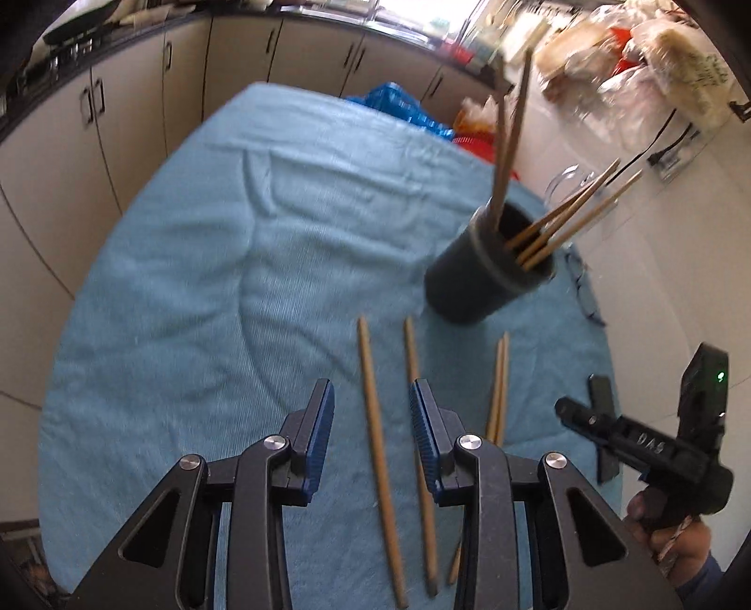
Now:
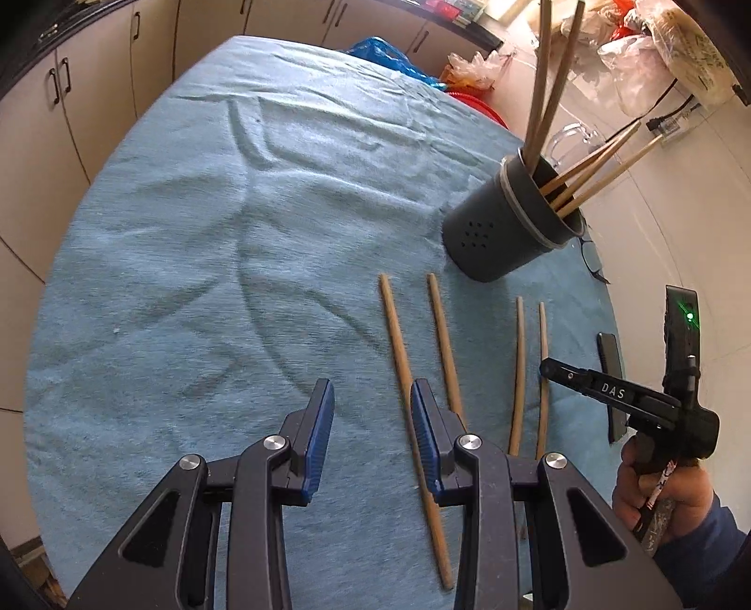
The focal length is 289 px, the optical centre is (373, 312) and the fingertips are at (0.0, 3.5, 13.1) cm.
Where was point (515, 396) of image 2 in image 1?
[486, 432]
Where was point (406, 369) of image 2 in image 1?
[374, 400]
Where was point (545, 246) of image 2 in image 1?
[513, 293]
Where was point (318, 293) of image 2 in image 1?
[304, 328]
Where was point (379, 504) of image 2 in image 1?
[339, 514]
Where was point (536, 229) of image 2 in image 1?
[503, 277]
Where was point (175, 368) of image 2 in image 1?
[180, 376]
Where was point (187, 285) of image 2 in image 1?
[197, 312]
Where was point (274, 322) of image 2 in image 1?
[264, 349]
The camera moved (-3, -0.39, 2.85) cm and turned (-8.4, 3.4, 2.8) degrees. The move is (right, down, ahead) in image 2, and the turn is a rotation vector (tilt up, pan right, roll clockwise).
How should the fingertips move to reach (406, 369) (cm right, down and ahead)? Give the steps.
In image 1: (374, 400)
Lens distortion: small
Without the rotation = (374, 400) rotated by (8.4, -3.4, -2.8) degrees = (360, 356)
Parallax in x = 360 − 406 = -46 px
Pixels from centre = 360 − 373 = -13 px
Depth = (focal length × move right − pixels from centre × move ahead) / parallax = (289 × (-3) − (-13) × 2.85) / (-46) = (-867 − (-37.05)) / (-46) = -829.95 / (-46) = 18.0 cm
Right of the camera = (x − centre x) × depth / focal length = (406 − 373) × 18.0 / 289 = 2.1 cm
Down from the camera = (y − centre y) × depth / focal length = (369 − 312) × 18.0 / 289 = 3.6 cm
From the fingertips = (right, down, depth) − fingertips = (2.1, 3.6, 18.0) − (0.0, 3.5, 13.1) = (2.1, 0.1, 4.9) cm
Between the fingers? no
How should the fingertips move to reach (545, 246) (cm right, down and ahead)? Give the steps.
In image 1: (513, 293)
Lens distortion: too large to triangulate
Estimated depth ≈ 17.8 cm
Right of the camera ≈ 12.4 cm
Down from the camera ≈ -4.8 cm
From the fingertips = (right, down, depth) − fingertips = (12.4, -4.8, 17.8) − (0.0, 3.5, 13.1) = (12.4, -8.3, 4.7) cm
Between the fingers? no
